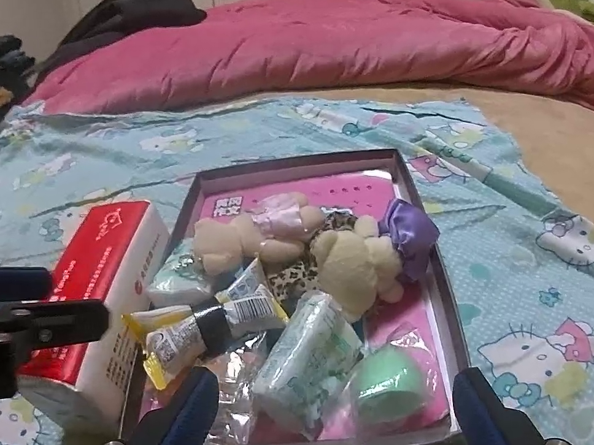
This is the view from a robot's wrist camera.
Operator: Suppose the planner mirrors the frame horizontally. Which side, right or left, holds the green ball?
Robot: Left
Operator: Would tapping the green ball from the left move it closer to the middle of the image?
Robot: No
